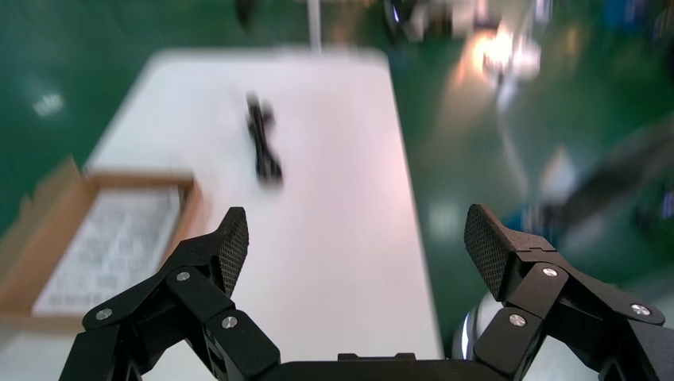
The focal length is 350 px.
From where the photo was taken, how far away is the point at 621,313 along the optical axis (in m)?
0.090

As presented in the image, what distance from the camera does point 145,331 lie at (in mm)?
95

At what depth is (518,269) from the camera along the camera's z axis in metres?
0.117

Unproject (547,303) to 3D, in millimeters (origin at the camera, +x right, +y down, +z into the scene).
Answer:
(56, 29, 92)

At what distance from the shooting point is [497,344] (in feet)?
0.255

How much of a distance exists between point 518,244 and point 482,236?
0.020 m

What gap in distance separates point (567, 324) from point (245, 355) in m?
0.093

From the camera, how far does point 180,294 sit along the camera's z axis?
95 millimetres

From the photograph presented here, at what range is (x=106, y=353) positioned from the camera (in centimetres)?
7.8

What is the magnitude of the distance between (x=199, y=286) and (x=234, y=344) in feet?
0.088

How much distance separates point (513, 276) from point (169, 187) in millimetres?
548

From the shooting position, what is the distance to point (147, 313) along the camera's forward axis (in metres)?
0.096

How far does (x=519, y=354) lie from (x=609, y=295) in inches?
1.73

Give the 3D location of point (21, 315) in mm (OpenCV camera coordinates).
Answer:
(-393, 151, 427)

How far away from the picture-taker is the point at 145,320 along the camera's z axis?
0.094 meters

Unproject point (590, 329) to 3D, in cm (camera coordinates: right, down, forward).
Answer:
(7.2, 3.9, 9.8)

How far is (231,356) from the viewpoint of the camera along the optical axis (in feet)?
0.247
